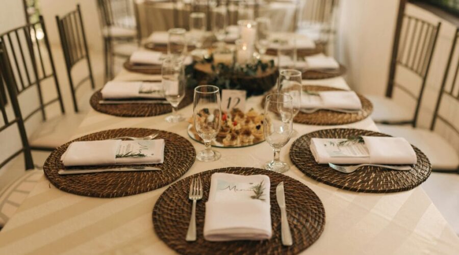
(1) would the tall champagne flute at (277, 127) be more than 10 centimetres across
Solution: No.
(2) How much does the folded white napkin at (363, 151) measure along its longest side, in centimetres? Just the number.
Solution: 24.7
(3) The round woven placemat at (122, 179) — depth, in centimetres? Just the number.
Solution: 137.6
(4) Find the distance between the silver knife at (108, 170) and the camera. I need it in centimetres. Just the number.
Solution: 140.1
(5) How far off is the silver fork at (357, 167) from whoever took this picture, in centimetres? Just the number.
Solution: 142.6
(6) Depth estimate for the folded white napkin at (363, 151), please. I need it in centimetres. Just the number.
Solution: 146.7
